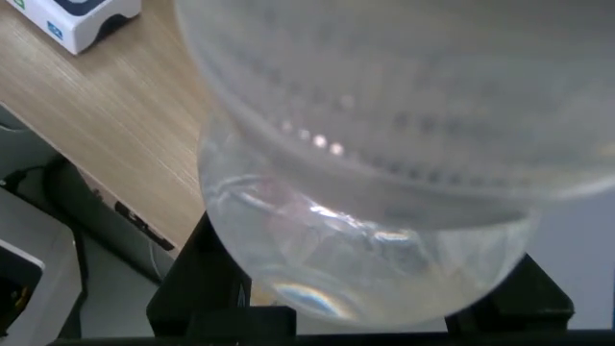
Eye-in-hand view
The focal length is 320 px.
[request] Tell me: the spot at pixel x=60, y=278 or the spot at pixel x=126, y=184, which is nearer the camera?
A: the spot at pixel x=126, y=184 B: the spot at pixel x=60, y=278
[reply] A
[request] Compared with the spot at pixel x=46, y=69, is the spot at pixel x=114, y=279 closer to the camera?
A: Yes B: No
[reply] B
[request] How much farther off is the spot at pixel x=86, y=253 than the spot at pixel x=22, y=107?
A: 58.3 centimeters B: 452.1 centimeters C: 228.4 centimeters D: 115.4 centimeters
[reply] A
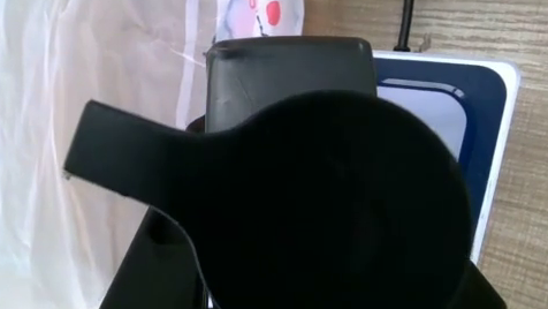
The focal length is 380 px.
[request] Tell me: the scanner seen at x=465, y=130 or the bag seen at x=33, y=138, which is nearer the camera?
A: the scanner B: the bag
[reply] A
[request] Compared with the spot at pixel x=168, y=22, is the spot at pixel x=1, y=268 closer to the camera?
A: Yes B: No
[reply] A
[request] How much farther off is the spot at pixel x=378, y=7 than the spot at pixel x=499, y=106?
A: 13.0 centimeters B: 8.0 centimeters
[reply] B
